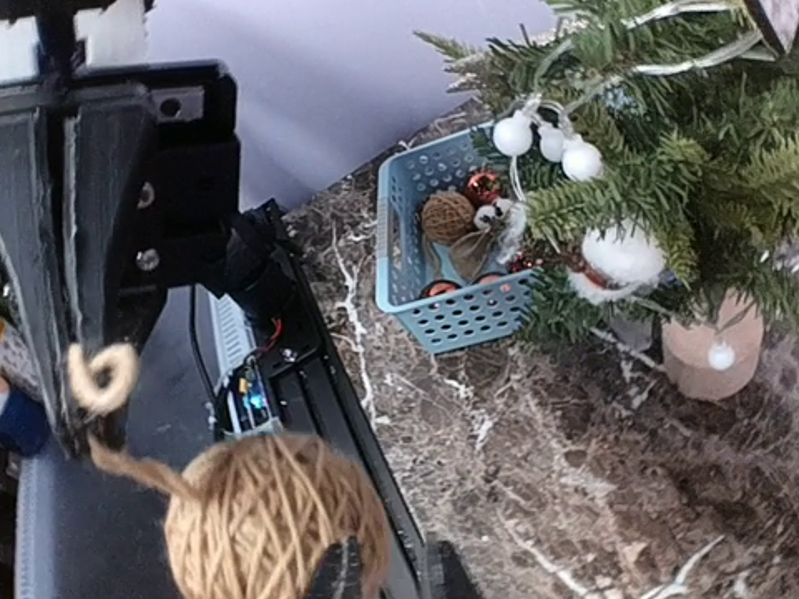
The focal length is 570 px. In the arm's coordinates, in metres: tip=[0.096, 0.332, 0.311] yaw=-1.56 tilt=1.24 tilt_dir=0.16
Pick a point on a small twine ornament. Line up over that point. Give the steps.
Small twine ornament: pixel (261, 503)
Spot straight below the gripper: (390, 564)
Error right in the image ~ -0.023 m
Error up in the image ~ 0.011 m
Image right, in the arm's axes = (cos(yaw), sin(yaw)) = (cos(-1.56), sin(-1.56)) = (0.011, -1.000)
Image up, in the arm's axes = (-sin(yaw), cos(yaw)) = (1.000, 0.011)
Move = error right * image right + error up * image up = -0.023 * (0.011, -1.000) + 0.011 * (1.000, 0.011) = (0.011, 0.023) m
Target = tip + move = (0.096, 0.332) + (0.011, 0.023) = (0.107, 0.355) m
Distance to move = sqrt(0.011**2 + 0.023**2) = 0.025 m
Lined up already (within 0.02 m)? 0.025 >= 0.02, so no
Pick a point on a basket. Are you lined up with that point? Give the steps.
Basket: pixel (482, 312)
Spot straight below the gripper: (390, 564)
Error right in the image ~ -0.029 m (measured parallel to the ground, though from here the point appears right of the landing spot)
Error up in the image ~ 0.267 m
Image right, in the arm's axes = (cos(yaw), sin(yaw)) = (cos(-1.56), sin(-1.56)) = (0.011, -1.000)
Image up, in the arm's axes = (-sin(yaw), cos(yaw)) = (1.000, 0.011)
Move = error right * image right + error up * image up = -0.029 * (0.011, -1.000) + 0.267 * (1.000, 0.011) = (0.267, 0.032) m
Target = tip + move = (0.096, 0.332) + (0.267, 0.032) = (0.363, 0.364) m
Distance to move = sqrt(0.267**2 + 0.032**2) = 0.269 m
Lined up (within 0.02 m)? 0.269 >= 0.02, so no
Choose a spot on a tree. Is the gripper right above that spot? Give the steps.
Tree: pixel (741, 163)
Spot straight below the gripper: (390, 564)
Error right in the image ~ 0.116 m
Error up in the image ~ 0.122 m
Image right, in the arm's axes = (cos(yaw), sin(yaw)) = (cos(-1.56), sin(-1.56)) = (0.011, -1.000)
Image up, in the arm's axes = (-sin(yaw), cos(yaw)) = (1.000, 0.011)
Move = error right * image right + error up * image up = 0.116 * (0.011, -1.000) + 0.122 * (1.000, 0.011) = (0.123, -0.115) m
Target = tip + move = (0.096, 0.332) + (0.123, -0.115) = (0.219, 0.217) m
Distance to move = sqrt(0.123**2 + (-0.115)**2) = 0.168 m
Lined up (within 0.02 m)? 0.168 >= 0.02, so no
